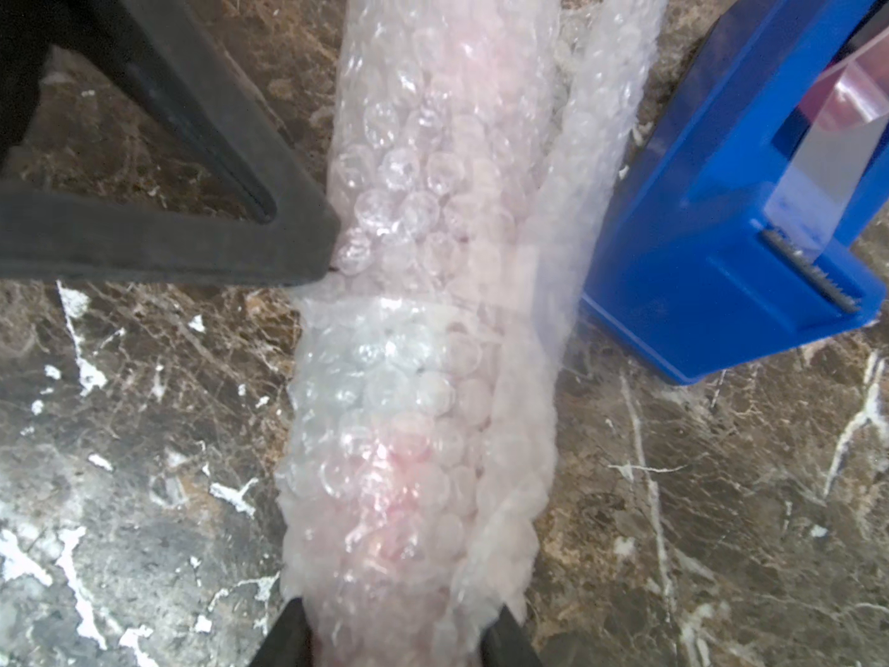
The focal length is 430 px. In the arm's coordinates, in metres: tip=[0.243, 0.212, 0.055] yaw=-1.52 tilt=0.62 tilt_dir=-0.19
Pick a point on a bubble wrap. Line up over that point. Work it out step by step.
Bubble wrap: at (474, 159)
Where the gripper would land: (396, 619)
Offset right in the image ≈ 0.015 m
Offset up in the image ≈ 0.097 m
Image right, in the arm's axes = (cos(yaw), sin(yaw)) = (cos(-1.52), sin(-1.52)) = (0.051, -0.999)
Image up, in the arm's axes = (-sin(yaw), cos(yaw)) = (0.999, 0.051)
Move = offset right × image right + offset up × image up = 0.015 × (0.051, -0.999) + 0.097 × (0.999, 0.051) = (0.098, -0.010) m
Goal = tip + move = (0.243, 0.212) + (0.098, -0.010) = (0.341, 0.202) m
Length of the move = √(0.098² + (-0.010)²) = 0.099 m
Lined up before moving (within 0.02 m)? 0.099 ≥ 0.02, so no
